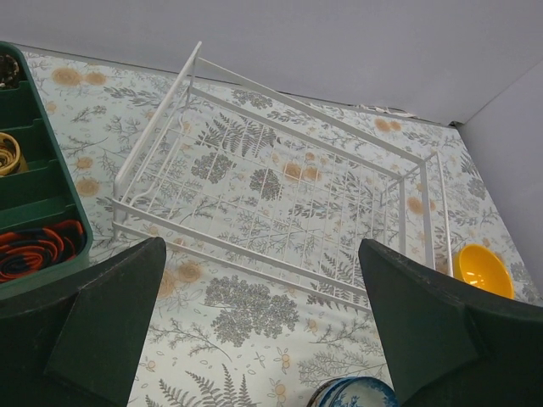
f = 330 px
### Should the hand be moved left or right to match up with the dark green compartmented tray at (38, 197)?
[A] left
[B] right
A

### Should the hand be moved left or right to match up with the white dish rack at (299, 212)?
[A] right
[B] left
A

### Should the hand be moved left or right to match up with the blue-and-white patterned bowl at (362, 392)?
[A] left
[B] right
B

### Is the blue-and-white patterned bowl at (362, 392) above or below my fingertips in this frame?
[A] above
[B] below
B

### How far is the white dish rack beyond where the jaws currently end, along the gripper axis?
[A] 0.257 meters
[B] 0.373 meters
A

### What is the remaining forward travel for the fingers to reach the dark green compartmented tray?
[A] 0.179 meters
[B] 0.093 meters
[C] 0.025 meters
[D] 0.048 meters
A

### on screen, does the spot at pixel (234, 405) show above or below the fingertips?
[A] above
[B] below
B

